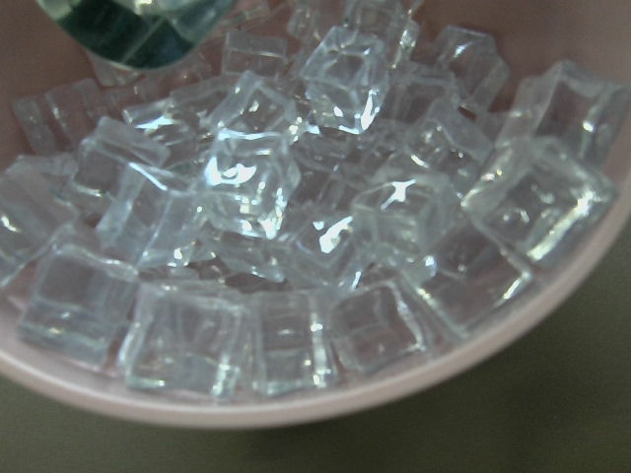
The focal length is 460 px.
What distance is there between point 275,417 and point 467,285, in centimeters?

Approx. 6.3 centimeters.

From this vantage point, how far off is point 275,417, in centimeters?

Approx. 8.1 centimeters.

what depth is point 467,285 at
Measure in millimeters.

Approx. 119 millimeters.

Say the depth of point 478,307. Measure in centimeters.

Approx. 11.2 centimeters.

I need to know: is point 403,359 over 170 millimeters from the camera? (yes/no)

No.

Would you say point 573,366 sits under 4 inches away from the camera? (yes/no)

No.

